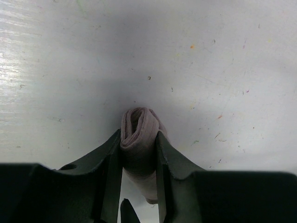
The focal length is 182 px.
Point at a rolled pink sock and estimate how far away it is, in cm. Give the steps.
Pixel: (138, 121)
Endpoints: (137, 186), (147, 108)
Size in pixels = √((147 − 137)² + (186 − 108)²) = 79 px
True size ≈ 6.3 cm
Depth = focal length × true size / size in pixels = 182 × 6.3 / 79 = 14.5 cm
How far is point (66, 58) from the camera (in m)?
0.12
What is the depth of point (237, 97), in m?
0.20
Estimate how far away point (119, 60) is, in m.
0.13
